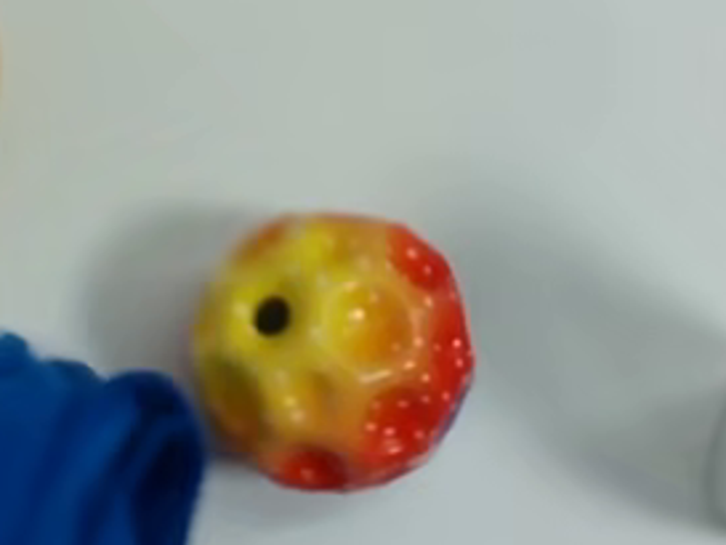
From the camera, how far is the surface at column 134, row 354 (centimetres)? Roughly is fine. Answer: 40
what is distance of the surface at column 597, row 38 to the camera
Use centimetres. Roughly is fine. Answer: 46
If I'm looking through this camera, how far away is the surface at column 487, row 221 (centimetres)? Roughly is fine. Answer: 44
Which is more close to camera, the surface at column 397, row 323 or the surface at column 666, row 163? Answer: surface at column 397, row 323
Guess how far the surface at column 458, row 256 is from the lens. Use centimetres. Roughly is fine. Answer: 43
